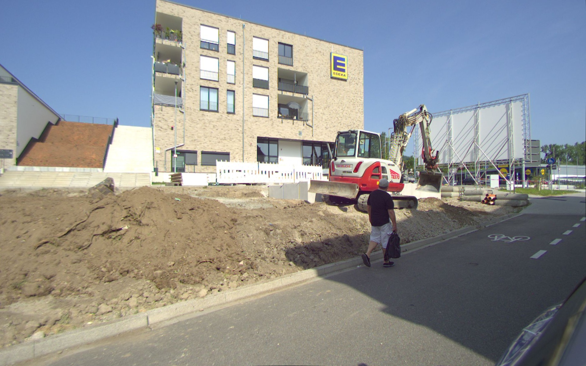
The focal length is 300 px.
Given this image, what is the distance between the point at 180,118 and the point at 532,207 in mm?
27998

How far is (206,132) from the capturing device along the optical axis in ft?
101

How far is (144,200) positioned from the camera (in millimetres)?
5661

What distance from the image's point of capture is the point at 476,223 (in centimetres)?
1050

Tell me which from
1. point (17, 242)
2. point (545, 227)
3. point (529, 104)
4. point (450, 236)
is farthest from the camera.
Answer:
point (529, 104)

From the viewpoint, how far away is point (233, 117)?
105 feet

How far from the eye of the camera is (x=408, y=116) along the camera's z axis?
37.1ft

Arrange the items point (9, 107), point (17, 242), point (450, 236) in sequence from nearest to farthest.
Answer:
point (17, 242), point (450, 236), point (9, 107)

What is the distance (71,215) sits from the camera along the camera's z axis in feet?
17.0

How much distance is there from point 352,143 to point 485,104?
1217 centimetres

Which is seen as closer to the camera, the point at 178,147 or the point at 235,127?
the point at 178,147

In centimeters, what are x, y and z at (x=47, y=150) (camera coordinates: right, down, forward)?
(-2164, -247, 2713)

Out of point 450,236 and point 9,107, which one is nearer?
point 450,236

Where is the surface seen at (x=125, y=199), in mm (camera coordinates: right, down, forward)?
(-2980, 343, 5515)

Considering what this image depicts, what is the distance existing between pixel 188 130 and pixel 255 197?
70.8 ft

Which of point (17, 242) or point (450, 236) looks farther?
point (450, 236)

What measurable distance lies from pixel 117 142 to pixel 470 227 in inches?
1316

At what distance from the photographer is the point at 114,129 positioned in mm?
34688

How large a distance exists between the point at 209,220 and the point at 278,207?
2.45 meters

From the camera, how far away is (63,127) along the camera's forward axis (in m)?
33.0

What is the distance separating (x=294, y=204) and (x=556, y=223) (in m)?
9.40

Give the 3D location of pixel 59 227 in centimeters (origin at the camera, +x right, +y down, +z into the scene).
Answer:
(-374, 75, 493)

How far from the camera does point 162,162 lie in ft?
94.8
